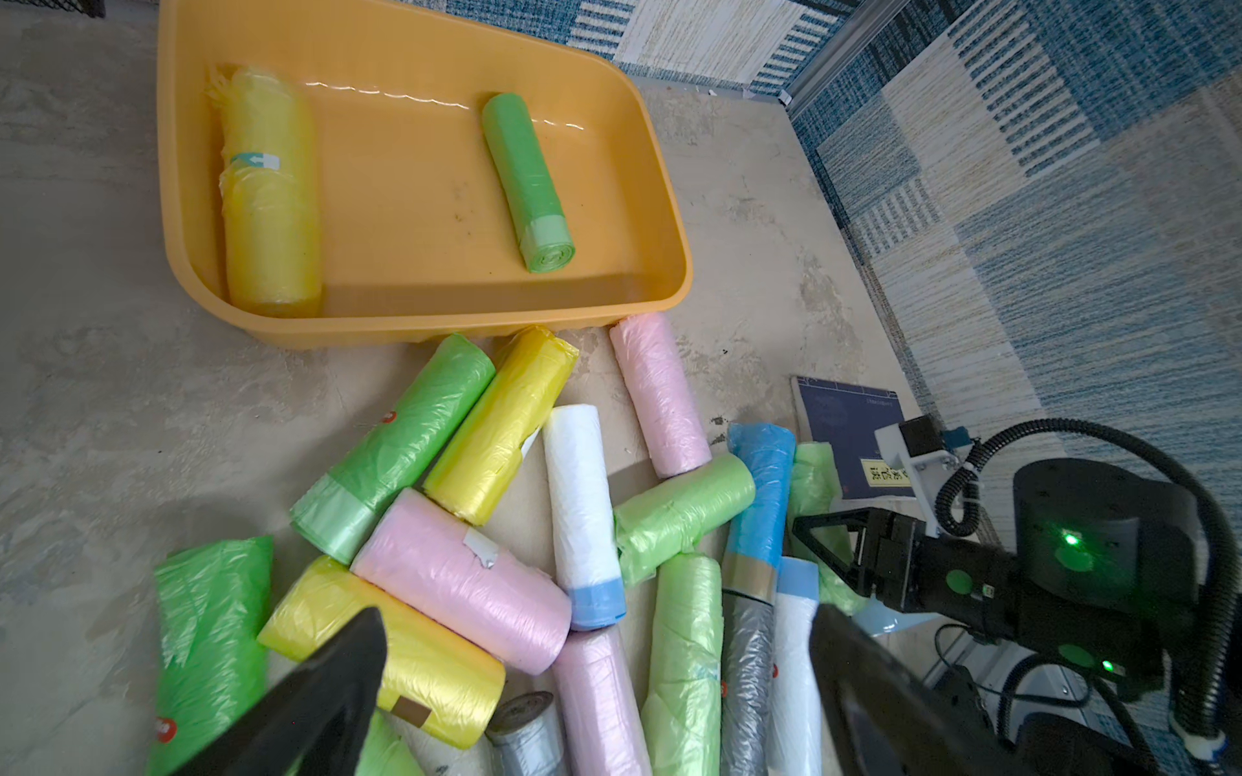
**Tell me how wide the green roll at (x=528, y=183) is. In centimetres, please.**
4.2 centimetres

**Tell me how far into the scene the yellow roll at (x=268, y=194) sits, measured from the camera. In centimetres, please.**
26.5 centimetres

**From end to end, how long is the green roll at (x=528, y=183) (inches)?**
6.0 inches

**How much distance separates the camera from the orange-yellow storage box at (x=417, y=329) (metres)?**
0.264 metres

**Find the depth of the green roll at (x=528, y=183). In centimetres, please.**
36.0 centimetres

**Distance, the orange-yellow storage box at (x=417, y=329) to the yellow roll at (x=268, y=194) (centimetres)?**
12.1 centimetres

